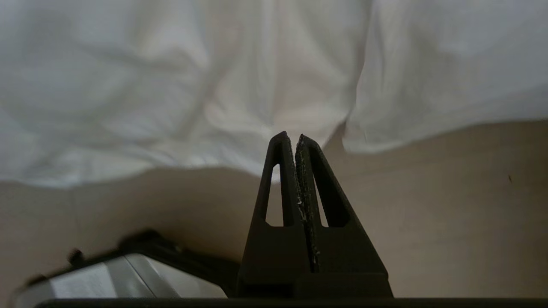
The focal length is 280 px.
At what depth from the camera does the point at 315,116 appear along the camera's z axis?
0.307 m

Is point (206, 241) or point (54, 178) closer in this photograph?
point (54, 178)

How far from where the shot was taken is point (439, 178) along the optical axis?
684mm

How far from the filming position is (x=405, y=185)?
69.2cm

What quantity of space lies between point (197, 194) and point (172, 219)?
0.092 m

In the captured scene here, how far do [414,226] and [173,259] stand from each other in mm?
581

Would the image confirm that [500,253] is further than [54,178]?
Yes

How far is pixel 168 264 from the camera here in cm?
46.2

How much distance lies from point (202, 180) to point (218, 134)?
15.10 inches

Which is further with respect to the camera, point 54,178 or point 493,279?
point 493,279

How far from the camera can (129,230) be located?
69.7cm

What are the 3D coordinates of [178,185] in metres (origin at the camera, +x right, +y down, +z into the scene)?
(-0.239, 0.072, 0.677)

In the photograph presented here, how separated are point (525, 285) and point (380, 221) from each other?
16.19 inches

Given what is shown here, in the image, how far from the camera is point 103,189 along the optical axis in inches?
26.99

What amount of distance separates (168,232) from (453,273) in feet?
2.447

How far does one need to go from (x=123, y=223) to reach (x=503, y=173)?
958 mm

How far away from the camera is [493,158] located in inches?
26.43

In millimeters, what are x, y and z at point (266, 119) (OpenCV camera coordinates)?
(-10, -37, 288)

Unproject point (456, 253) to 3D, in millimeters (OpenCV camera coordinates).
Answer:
(469, 253, 707)

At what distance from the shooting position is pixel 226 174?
0.674 meters

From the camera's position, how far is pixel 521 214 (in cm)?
68.6
